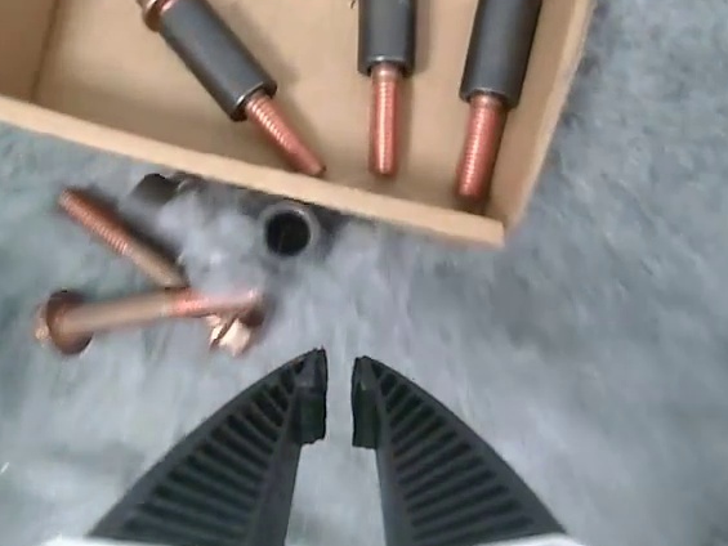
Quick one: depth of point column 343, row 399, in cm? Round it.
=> 18cm
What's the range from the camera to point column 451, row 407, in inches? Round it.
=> 7in
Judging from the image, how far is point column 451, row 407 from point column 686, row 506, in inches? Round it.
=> 3in
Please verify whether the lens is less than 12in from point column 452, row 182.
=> yep
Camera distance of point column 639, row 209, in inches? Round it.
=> 7in
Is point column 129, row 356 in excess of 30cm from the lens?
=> nope
